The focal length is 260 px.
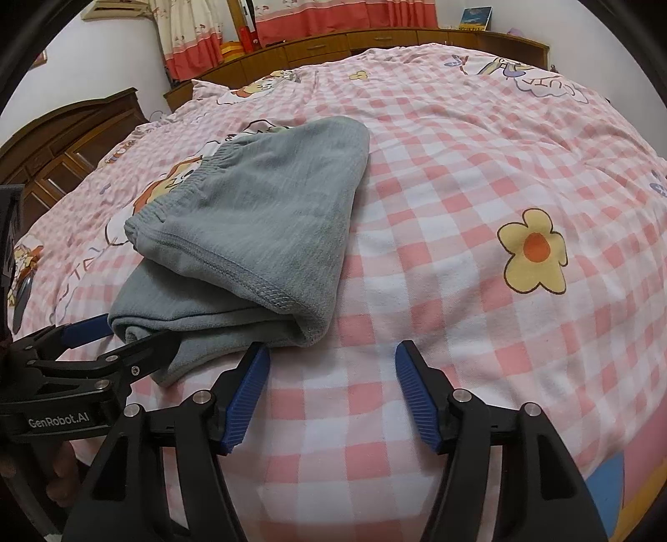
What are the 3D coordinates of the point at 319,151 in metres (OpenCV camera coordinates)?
(-0.011, -0.094, 0.171)

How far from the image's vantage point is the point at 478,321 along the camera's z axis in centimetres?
10.1

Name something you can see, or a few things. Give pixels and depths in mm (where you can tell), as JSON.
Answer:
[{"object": "pink checked bed cover", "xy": [479, 175], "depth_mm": 148}, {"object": "dark wooden cabinet", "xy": [70, 146]}]

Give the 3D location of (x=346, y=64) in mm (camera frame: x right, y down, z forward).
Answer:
(32, -578, 507)

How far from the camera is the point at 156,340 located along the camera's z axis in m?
0.113

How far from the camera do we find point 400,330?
112 mm

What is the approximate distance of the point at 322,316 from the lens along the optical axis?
4.16 inches

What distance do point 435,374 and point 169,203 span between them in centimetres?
19.1

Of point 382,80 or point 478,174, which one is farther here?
point 382,80

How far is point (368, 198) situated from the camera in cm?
17.2

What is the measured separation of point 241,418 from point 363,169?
16.6 cm

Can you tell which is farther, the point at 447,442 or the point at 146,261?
the point at 146,261

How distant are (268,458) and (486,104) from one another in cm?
45.0

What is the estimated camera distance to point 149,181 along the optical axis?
384 millimetres

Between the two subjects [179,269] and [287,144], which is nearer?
[179,269]

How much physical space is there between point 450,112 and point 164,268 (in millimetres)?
345

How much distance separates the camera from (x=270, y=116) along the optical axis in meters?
0.361

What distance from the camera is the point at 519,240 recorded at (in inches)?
4.30
